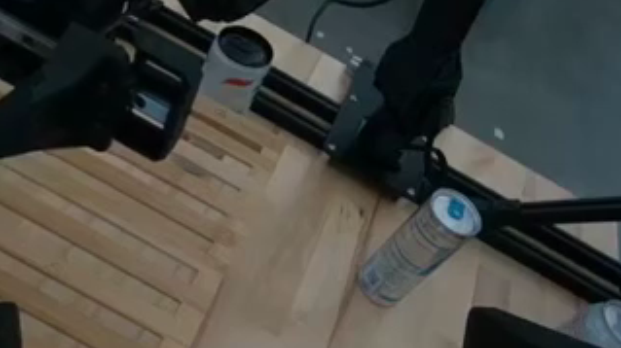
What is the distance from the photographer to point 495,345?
10.4 cm

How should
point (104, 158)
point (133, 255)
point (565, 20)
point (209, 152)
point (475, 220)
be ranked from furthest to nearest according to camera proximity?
point (565, 20) > point (475, 220) > point (209, 152) > point (104, 158) > point (133, 255)

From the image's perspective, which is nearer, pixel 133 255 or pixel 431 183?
pixel 133 255

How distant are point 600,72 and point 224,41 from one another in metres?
3.170

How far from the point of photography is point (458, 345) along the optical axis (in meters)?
0.686

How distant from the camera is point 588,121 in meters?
3.028

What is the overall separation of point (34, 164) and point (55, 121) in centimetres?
15.3

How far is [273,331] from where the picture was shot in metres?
0.591

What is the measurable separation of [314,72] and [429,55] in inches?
9.57

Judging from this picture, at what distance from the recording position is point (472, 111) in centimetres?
267.5

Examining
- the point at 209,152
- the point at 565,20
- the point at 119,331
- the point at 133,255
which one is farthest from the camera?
the point at 565,20

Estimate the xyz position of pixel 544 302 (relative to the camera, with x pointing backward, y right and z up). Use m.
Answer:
(-0.792, 0.273, -0.155)

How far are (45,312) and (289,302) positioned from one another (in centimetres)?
32.1

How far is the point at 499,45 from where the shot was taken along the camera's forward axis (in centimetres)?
312.3

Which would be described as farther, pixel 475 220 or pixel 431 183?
pixel 431 183

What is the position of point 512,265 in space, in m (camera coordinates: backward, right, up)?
(-0.812, 0.242, -0.114)

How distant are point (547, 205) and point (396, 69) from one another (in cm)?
24.3

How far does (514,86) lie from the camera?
2949mm

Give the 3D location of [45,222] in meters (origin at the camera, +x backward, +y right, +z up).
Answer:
(-0.362, -0.160, -0.029)

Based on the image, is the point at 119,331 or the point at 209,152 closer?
the point at 119,331

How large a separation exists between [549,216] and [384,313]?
9.34 inches

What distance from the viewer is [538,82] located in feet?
10.065

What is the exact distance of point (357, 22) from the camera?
9.041 ft
